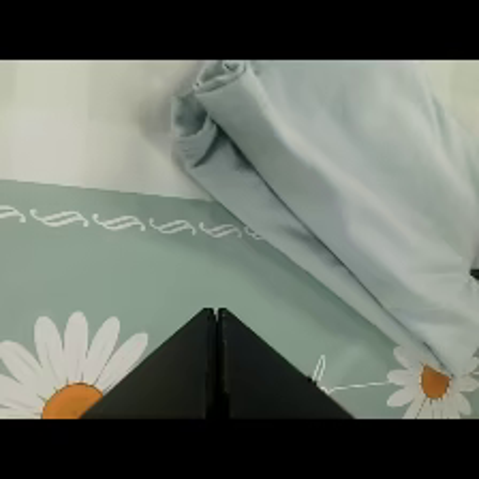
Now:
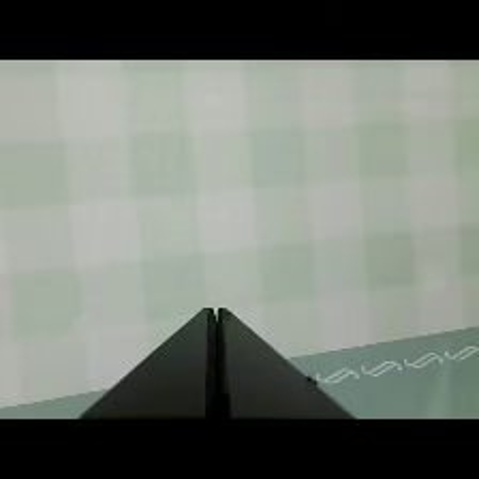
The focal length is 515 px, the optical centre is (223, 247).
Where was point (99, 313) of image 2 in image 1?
[31, 90]
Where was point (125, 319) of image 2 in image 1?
[59, 106]
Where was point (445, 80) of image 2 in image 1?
out of view
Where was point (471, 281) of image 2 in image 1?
[387, 174]
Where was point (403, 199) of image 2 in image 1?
[341, 78]
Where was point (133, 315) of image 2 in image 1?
[69, 104]
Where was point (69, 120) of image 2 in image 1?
out of view
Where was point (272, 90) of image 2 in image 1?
out of view
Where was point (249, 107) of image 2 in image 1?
out of view
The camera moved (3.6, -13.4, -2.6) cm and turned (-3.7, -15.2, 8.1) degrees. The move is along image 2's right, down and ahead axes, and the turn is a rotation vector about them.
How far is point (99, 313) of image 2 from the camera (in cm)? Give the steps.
Match in image 1: (31, 90)
Lens distortion: small
With the camera's turn undone = (31, 90) rotated by (3.7, 15.2, -8.1) degrees = (152, 83)
Shift in y = 83 - 313 = -230 px
Pixels from centre = 83 - 247 = -164 px
Depth = (focal length * move down - pixels from centre * move ahead) / shift = (515 * (-13.4) - (-164) * (-2.6)) / (-230) = (-6901 - 426.4) / (-230) = -7327.4 / (-230) = 31.9 cm
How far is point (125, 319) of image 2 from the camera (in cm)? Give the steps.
Match in image 1: (59, 106)
Lens distortion: small
With the camera's turn undone = (59, 106) rotated by (3.7, 15.2, -8.1) degrees = (179, 92)
Shift in y = 92 - 319 = -227 px
Pixels from centre = 92 - 247 = -155 px
Depth = (focal length * move down - pixels from centre * move ahead) / shift = (515 * (-13.4) - (-155) * (-2.6)) / (-227) = (-6901 - 403) / (-227) = -7304 / (-227) = 32.2 cm
